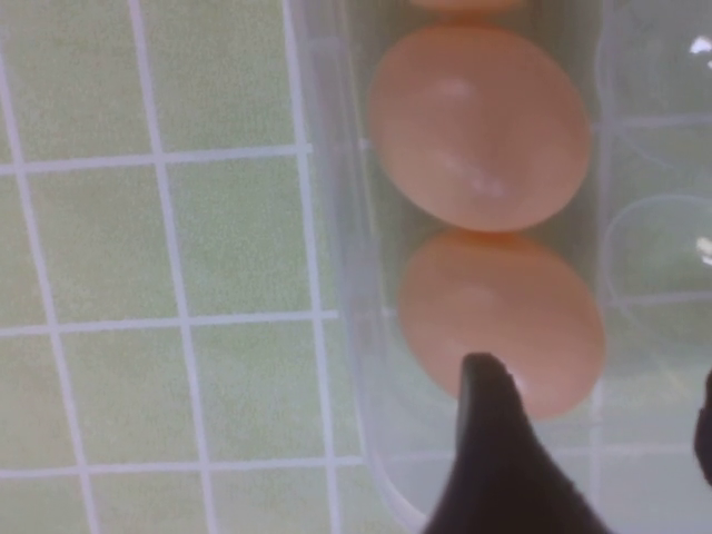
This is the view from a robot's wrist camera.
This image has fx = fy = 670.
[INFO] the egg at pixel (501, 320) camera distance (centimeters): 15.7
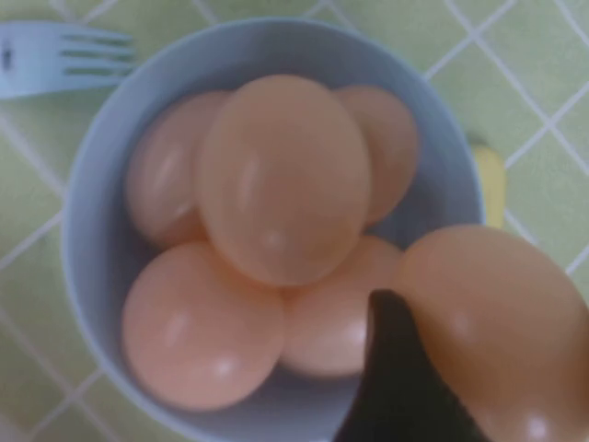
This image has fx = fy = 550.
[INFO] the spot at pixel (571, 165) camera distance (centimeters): 23.4
